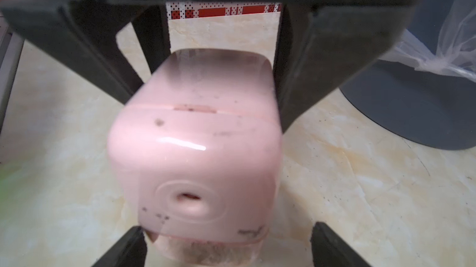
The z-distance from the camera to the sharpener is 54 mm.
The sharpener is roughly 49 mm across.
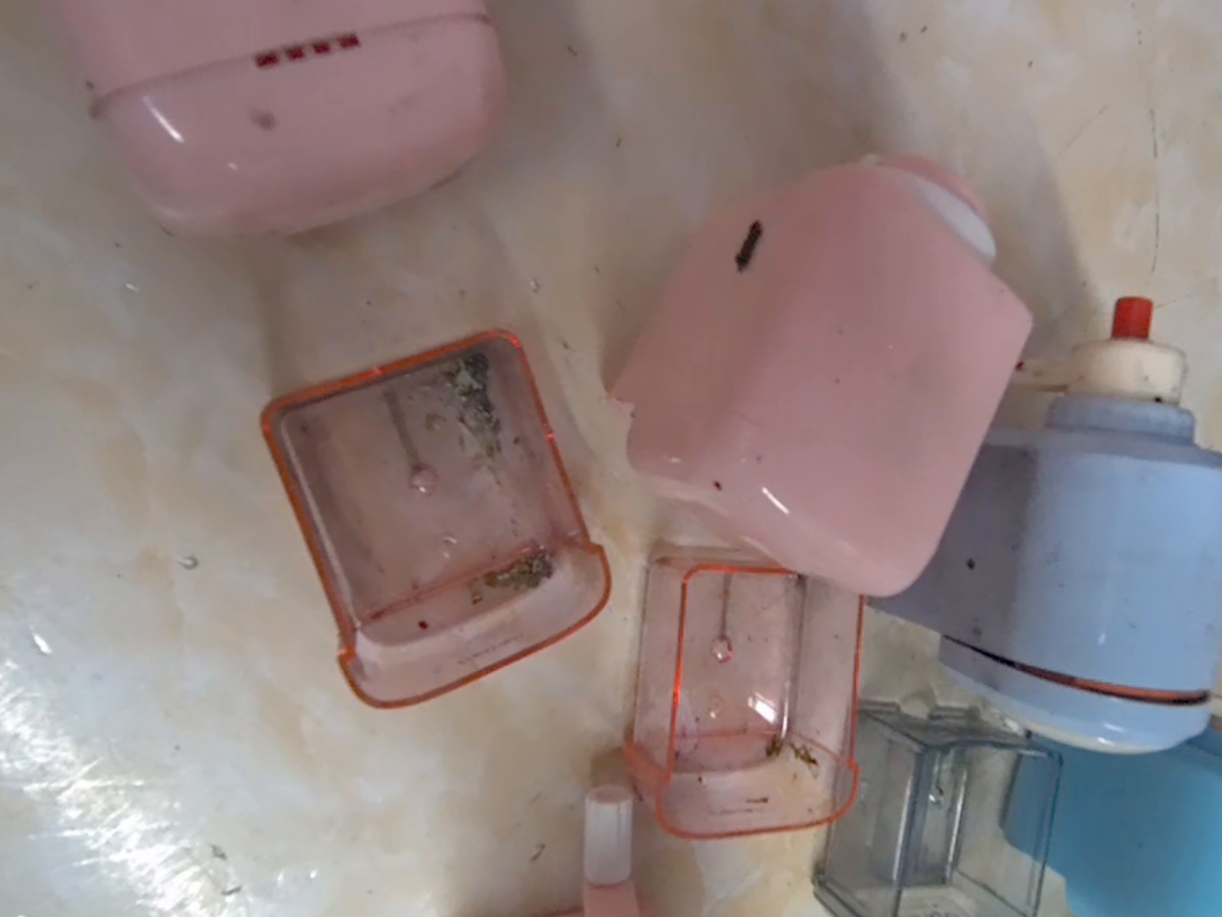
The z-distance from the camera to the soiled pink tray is 211 mm.
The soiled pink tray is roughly 59 mm across.
